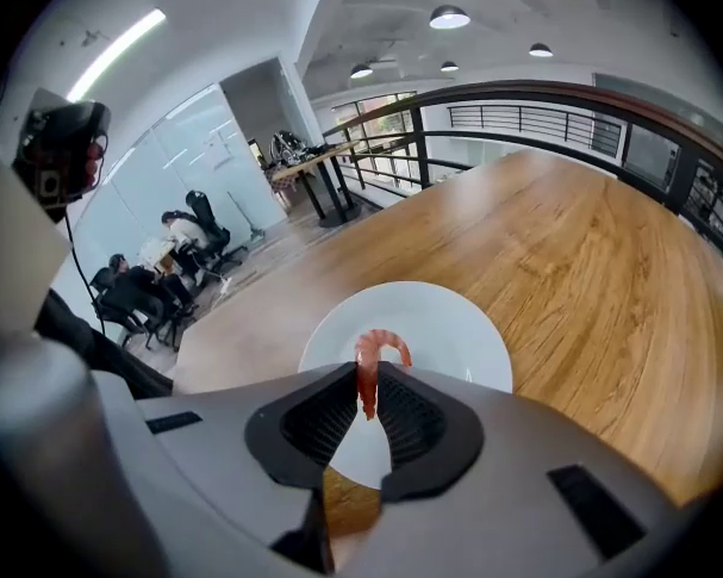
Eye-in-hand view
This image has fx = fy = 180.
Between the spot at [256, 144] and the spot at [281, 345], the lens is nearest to the spot at [281, 345].
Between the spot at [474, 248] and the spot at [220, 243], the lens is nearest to the spot at [474, 248].
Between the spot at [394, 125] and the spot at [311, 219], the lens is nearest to the spot at [311, 219].
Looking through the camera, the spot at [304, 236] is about 2.05m away.
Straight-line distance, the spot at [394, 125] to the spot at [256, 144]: 4.82m.
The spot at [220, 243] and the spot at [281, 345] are 2.44m apart.
